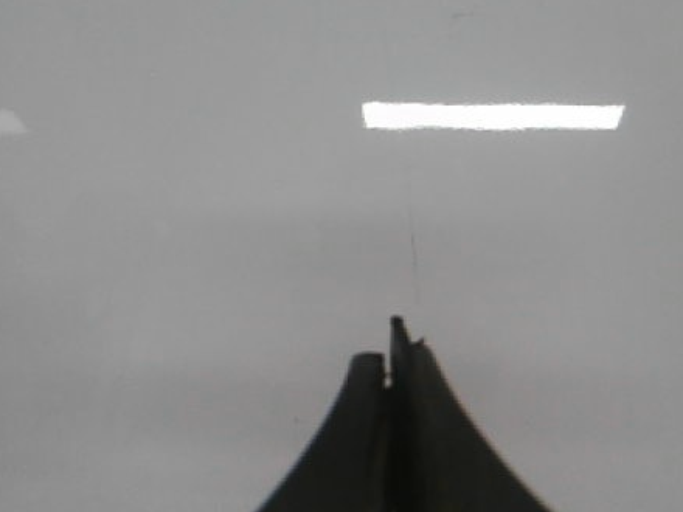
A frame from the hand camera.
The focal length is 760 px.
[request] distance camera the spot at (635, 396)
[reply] Estimated at 294 millimeters.
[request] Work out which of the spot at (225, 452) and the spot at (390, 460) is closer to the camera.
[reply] Going with the spot at (390, 460).
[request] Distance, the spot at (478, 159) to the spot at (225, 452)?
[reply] That's roughly 154 millimeters.
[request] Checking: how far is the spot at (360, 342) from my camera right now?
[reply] I'd estimate 308 millimeters.
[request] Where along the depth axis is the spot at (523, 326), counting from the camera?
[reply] It's 297 millimeters away.
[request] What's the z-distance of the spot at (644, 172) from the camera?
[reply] It's 294 millimeters away.
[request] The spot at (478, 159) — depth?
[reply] The camera is 301 millimeters from the spot at (478, 159).
